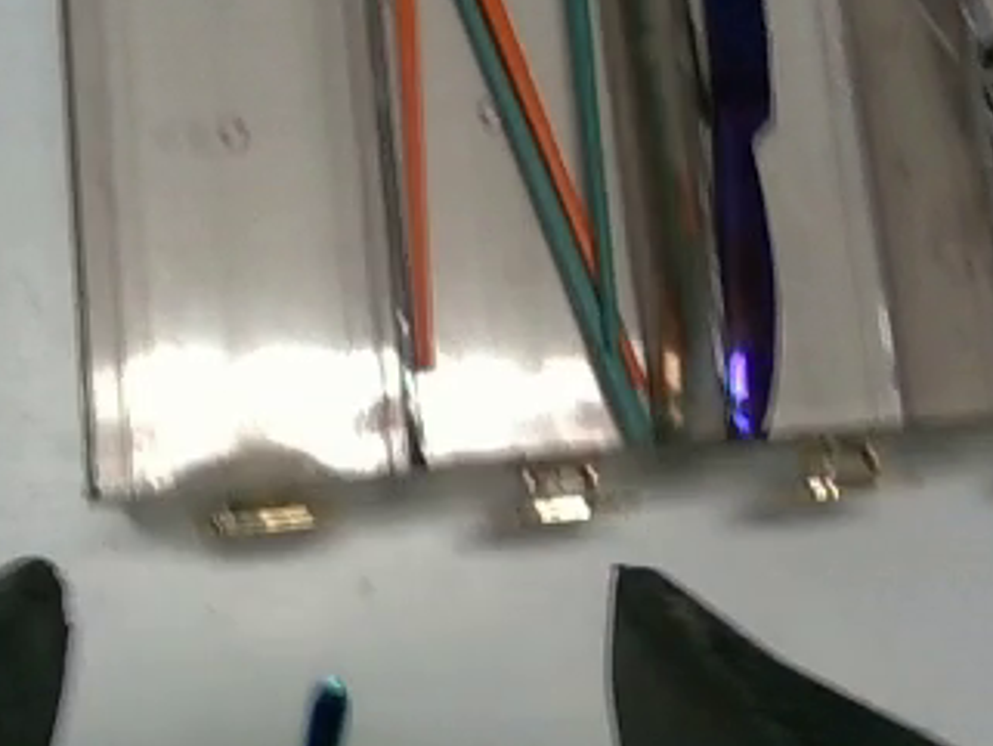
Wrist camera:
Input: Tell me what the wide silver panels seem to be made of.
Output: They seem to be made of shiny metal.
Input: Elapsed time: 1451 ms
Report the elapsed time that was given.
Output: The elapsed time is 1451 ms.
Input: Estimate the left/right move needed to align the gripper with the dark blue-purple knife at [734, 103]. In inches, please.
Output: 4.4 in right
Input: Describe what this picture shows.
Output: Shiny silver panels with brass-coloured fittings along their lower edge sit on a pale surface, with orange and green strips and a dark blue-purple object lying on them, and dark gripper fingers at the bottom.
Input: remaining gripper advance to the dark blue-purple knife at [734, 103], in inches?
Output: Approximately 9.2 in
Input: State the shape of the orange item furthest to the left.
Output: Long, thin and straight
